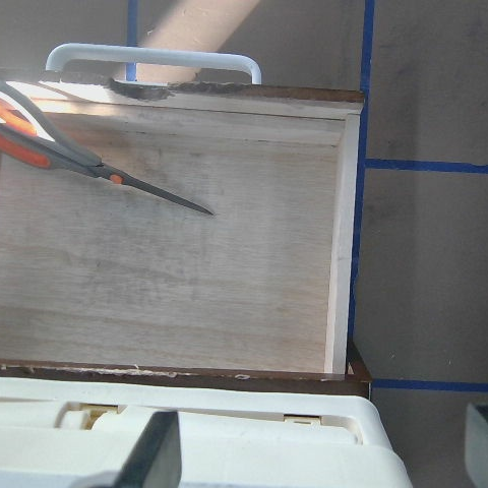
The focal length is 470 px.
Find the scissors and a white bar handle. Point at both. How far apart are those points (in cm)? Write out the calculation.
Scissors: at (8, 121), depth ~ 34.6 cm
White bar handle: at (64, 53), depth ~ 35.9 cm
Gap across the image ~ 6.6 cm
Depth gap = 35.9 - 34.6 = 1.3 cm
Distance = sqrt(gap across the image**2 + depth gap**2) = sqrt(6.6**2 + 1.3**2) = 6.7 cm
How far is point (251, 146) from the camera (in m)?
0.39
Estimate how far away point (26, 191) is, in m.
0.39
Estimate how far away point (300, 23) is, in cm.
47.8
